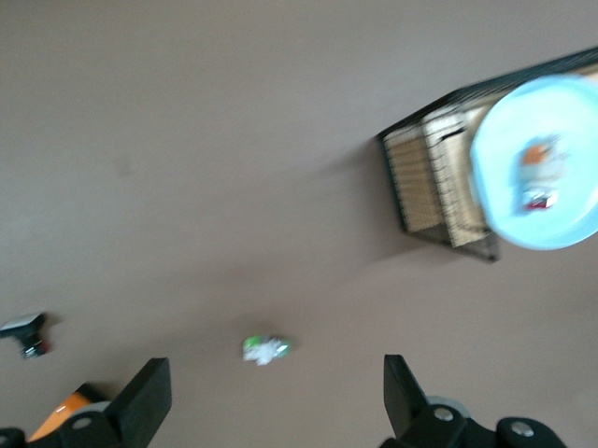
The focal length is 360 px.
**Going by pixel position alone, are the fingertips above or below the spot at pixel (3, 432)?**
above

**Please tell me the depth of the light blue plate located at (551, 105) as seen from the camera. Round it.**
16 in

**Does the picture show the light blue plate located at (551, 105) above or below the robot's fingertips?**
above

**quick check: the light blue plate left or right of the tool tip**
right

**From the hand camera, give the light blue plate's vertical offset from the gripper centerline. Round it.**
up: 7 in

